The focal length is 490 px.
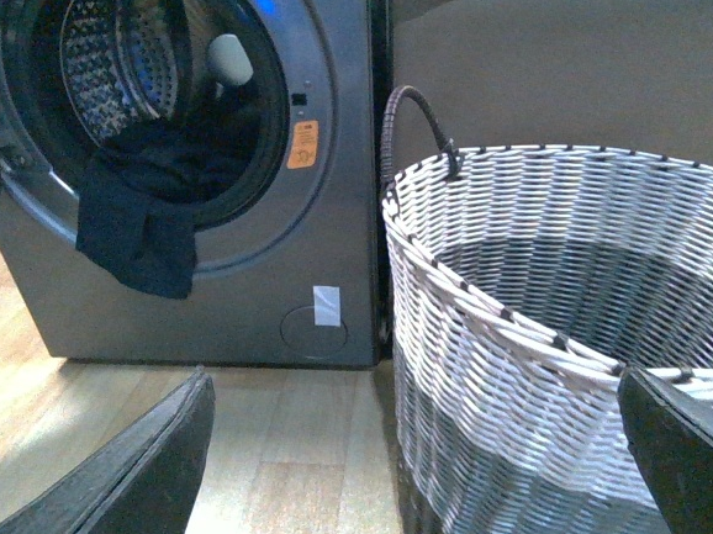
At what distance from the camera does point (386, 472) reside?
671mm

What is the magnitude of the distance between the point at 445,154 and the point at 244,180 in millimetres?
264

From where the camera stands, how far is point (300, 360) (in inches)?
27.76

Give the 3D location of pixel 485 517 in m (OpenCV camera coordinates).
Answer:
(0.104, 0.202, 0.391)

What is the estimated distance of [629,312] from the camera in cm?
56.3

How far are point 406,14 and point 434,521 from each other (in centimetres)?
50.1

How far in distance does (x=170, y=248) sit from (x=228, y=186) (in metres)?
0.12

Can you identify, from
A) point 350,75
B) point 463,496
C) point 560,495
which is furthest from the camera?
point 350,75

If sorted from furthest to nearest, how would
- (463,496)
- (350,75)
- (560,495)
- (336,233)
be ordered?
(336,233)
(350,75)
(463,496)
(560,495)

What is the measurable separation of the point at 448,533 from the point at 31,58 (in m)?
0.74

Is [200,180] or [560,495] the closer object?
[560,495]

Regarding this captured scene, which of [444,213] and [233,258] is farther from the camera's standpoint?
[233,258]

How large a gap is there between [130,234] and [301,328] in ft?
0.89

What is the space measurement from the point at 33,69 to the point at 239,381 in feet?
1.64

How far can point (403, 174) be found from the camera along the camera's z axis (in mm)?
501

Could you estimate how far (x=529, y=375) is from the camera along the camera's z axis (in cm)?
28.1

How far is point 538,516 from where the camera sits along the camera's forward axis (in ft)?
1.15

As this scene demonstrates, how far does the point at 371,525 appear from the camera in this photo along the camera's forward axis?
2.034 ft

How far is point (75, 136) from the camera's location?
2.299 feet

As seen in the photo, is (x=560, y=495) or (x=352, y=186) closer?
(x=560, y=495)

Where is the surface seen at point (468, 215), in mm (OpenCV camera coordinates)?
(130, -60, 571)

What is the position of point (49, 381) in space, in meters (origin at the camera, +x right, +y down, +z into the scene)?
(-0.505, 0.189, 0.809)

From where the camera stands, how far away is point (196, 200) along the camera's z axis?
2.240 ft
